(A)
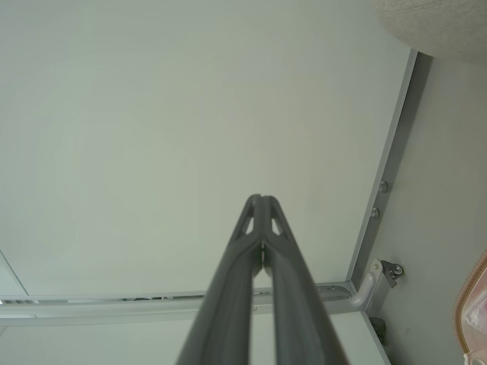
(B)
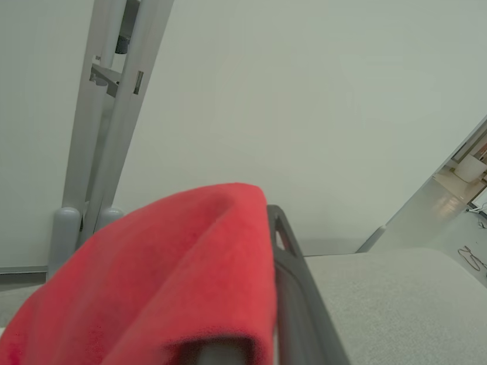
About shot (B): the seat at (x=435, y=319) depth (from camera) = 18.7 inches
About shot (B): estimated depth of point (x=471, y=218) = 108.2 inches
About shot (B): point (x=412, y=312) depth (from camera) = 18.0 inches
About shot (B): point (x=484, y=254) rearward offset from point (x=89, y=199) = 62.3 inches
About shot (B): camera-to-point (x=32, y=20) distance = 13.2 inches
